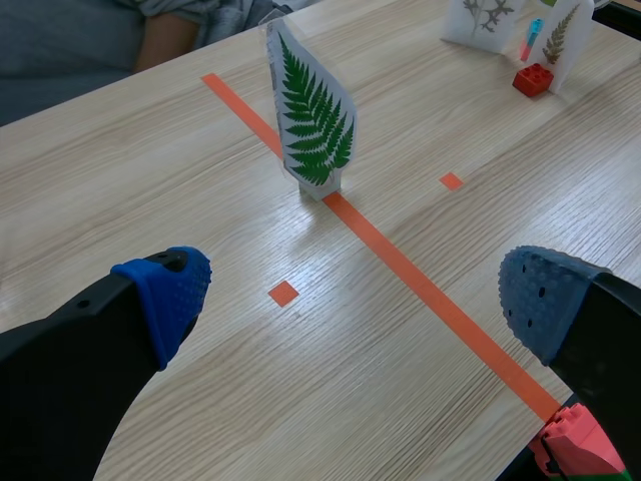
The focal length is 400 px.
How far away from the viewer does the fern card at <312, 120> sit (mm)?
342 mm
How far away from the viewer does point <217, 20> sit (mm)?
691 mm
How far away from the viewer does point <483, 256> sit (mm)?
372 mm
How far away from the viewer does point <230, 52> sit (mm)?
554 mm
